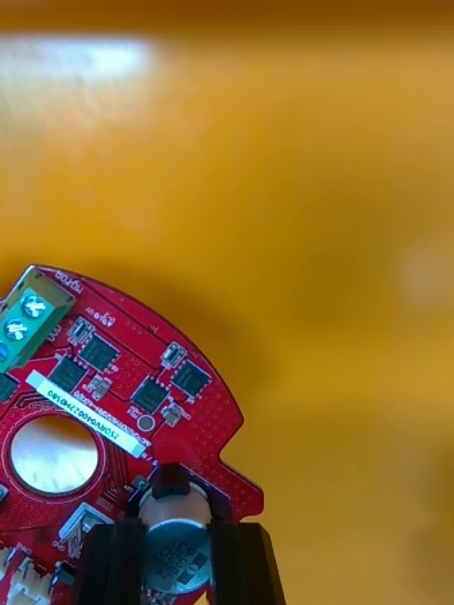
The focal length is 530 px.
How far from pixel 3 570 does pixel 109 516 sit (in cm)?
2.6

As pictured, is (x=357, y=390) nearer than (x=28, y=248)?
No

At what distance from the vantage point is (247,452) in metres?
0.15

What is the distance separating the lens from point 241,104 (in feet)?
0.38

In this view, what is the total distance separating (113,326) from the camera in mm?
104

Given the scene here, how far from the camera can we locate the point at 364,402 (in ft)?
0.47

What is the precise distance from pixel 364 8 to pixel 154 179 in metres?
0.06

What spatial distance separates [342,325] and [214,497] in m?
0.05

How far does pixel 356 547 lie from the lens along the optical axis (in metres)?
0.16

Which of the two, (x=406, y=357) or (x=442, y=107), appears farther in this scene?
(x=406, y=357)

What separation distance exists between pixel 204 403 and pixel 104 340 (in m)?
0.03

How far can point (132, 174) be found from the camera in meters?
0.12

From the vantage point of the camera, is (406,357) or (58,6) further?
(406,357)

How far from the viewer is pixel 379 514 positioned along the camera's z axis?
15.9cm

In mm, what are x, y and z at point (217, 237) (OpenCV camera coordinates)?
(-2, -15, 125)

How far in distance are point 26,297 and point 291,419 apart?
0.08 meters

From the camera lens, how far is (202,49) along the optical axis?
4.34 inches

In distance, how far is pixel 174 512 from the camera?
0.10 metres

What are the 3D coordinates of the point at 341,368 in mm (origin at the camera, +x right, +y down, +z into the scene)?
(29, 17, 140)

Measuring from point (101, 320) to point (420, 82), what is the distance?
85mm

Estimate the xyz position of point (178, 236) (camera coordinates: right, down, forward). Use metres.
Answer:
(-0.012, -0.016, 0.124)
